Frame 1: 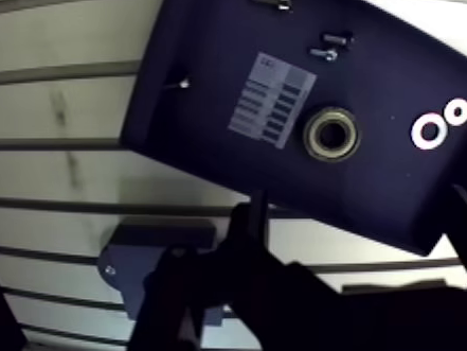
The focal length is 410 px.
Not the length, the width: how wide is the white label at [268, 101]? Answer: 3.6 cm
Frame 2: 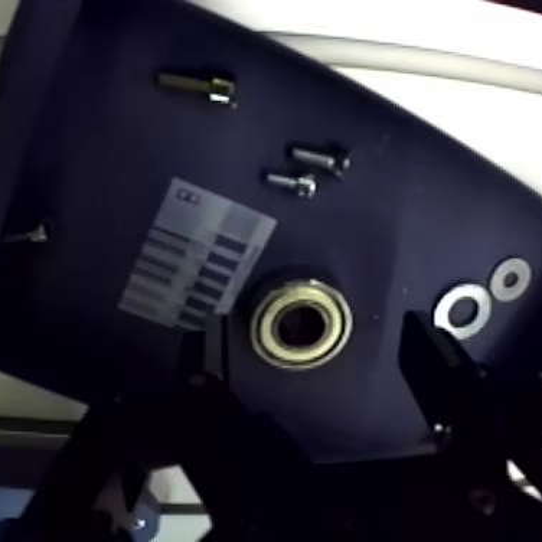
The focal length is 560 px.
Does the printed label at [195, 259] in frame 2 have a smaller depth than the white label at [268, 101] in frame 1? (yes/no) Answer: yes
